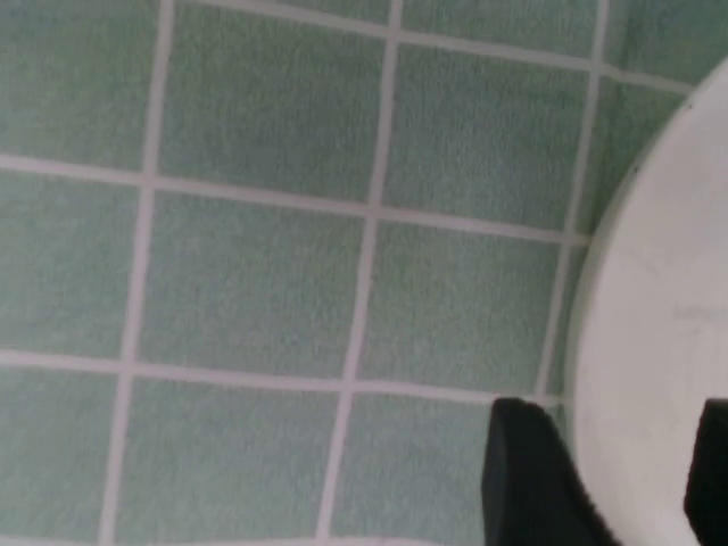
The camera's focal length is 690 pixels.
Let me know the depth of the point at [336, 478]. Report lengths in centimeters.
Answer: 17.7 centimeters
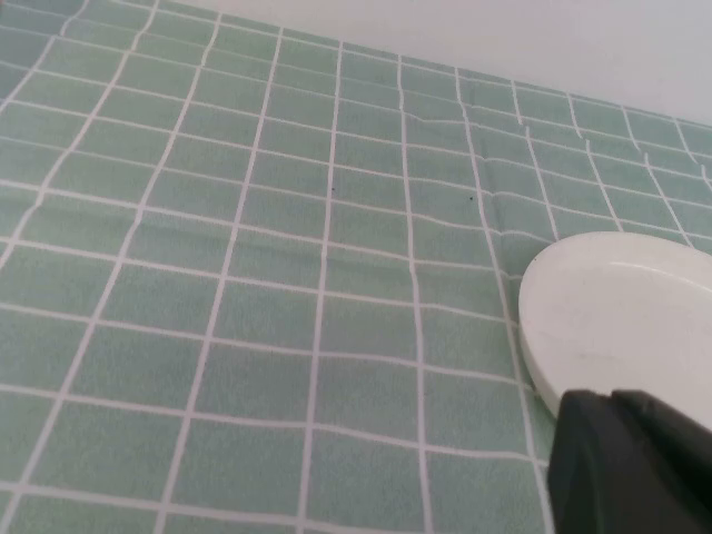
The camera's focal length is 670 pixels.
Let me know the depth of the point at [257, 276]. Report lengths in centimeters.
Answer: 38.0 centimeters
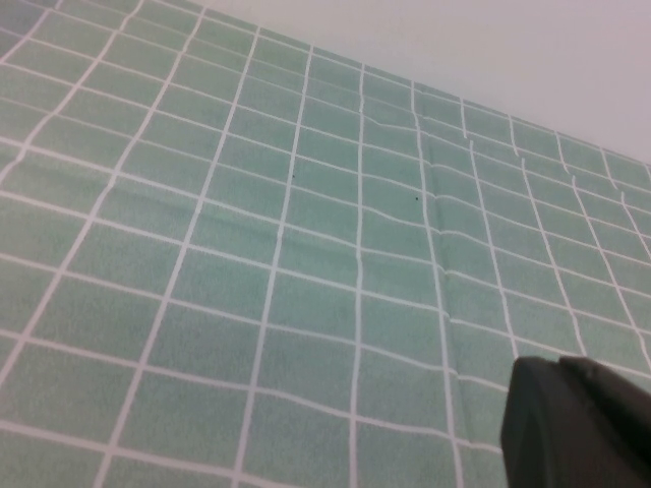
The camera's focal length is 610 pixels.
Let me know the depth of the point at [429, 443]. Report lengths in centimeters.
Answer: 31.9 centimeters
